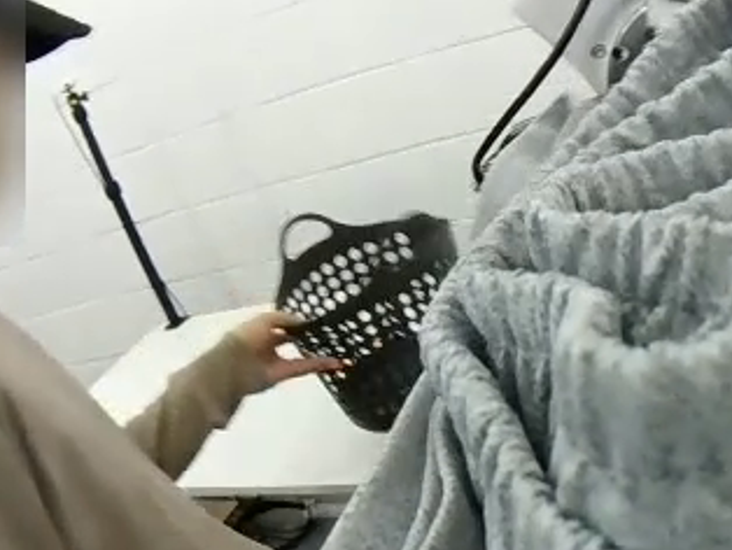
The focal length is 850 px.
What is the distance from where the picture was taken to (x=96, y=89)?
6.748ft

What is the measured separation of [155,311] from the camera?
2.303m

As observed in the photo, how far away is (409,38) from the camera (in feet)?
5.636

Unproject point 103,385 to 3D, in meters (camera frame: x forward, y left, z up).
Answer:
(1.632, 0.530, -0.210)

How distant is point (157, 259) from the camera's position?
2.251 m

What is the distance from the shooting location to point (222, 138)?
1997mm

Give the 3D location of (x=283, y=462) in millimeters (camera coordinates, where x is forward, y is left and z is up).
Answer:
(1116, 115, -250)

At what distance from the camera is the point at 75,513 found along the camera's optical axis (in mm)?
454

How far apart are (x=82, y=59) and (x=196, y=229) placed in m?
0.534

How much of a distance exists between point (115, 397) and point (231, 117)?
2.431 feet

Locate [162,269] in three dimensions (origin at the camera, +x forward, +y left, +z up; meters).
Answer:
(2.259, 0.557, 0.023)

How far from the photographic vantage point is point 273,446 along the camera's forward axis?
3.805 feet

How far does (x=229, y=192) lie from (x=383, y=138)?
0.443 metres

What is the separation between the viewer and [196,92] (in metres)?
1.958

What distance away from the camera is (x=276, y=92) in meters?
1.886
